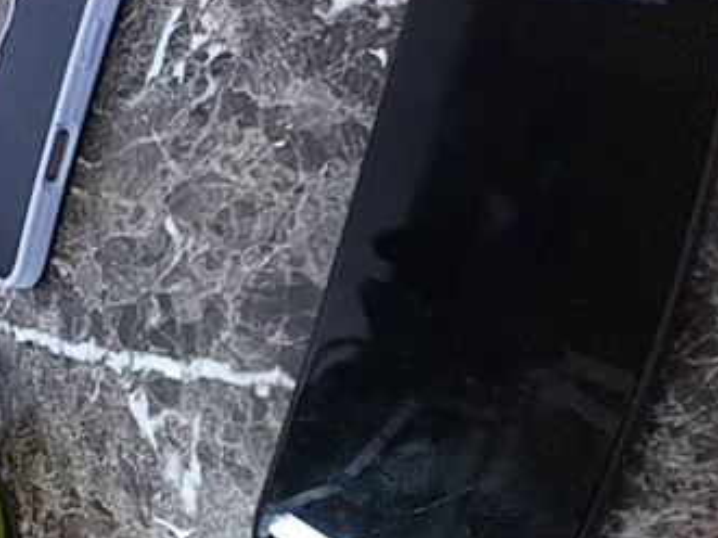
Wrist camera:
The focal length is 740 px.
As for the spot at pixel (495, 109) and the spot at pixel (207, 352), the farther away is the spot at pixel (207, 352).
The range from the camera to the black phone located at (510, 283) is 5.3 in.
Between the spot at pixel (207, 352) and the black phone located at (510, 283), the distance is 3.6 in.
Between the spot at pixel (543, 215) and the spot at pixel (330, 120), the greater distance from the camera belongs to the spot at pixel (330, 120).
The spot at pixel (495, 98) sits 5.5 in from the camera.
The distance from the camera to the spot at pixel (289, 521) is 6.3 in.
